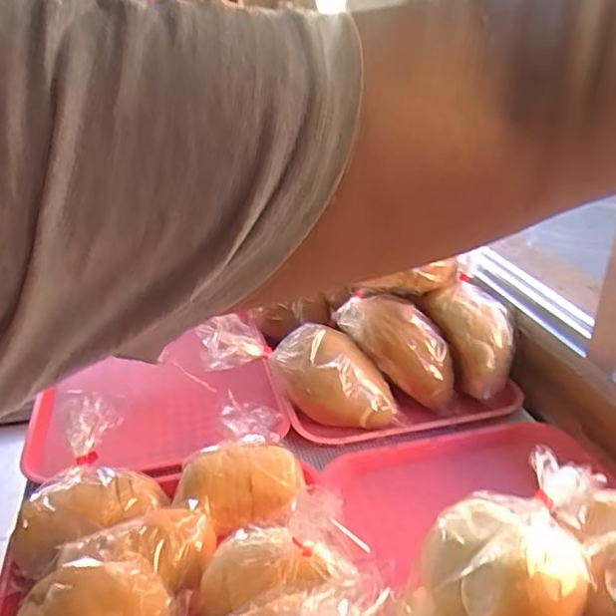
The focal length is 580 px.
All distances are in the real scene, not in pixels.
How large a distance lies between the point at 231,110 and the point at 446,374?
63.0 centimetres

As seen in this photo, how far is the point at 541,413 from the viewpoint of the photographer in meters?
0.750

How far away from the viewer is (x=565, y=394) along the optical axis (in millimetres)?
718

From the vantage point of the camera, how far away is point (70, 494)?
21.63 inches

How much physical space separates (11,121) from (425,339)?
0.633 metres

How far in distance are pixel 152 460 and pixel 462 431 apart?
369 millimetres

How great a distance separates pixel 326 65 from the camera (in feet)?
0.548

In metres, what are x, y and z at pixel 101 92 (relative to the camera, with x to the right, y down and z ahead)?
(-0.056, -0.059, 0.158)

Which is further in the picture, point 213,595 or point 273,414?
point 273,414

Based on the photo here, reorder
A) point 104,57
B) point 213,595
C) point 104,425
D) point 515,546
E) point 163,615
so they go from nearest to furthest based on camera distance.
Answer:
point 104,57, point 515,546, point 163,615, point 213,595, point 104,425

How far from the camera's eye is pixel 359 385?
70.7cm

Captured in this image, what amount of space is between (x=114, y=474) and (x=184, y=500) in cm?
7.5

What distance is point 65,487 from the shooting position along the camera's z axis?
55.8 cm

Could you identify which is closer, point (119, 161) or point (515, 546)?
point (119, 161)

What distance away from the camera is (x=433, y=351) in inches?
29.15

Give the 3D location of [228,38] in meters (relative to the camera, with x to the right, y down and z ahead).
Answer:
(-0.023, -0.077, 0.167)

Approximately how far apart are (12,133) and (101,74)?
2.8 cm

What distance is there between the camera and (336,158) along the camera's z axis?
6.58 inches

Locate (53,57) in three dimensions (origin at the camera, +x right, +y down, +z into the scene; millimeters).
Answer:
(-68, -67, 157)

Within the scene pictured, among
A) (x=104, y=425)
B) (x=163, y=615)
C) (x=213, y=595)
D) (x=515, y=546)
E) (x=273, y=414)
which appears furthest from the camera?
(x=273, y=414)

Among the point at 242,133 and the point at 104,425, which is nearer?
the point at 242,133

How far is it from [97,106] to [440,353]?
2.100 ft

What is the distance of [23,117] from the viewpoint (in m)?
0.156
